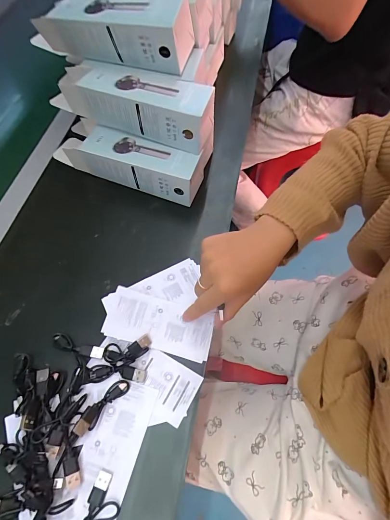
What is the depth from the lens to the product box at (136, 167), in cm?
41.8
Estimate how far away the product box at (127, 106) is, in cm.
38.4
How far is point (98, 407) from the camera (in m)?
0.285
